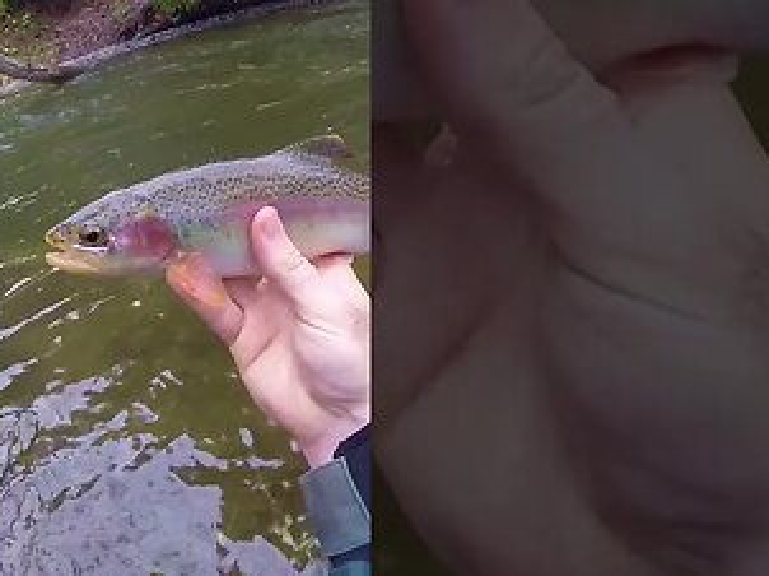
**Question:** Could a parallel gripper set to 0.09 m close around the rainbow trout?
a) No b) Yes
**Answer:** b

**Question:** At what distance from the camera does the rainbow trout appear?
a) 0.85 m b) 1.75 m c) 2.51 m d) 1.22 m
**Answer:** d

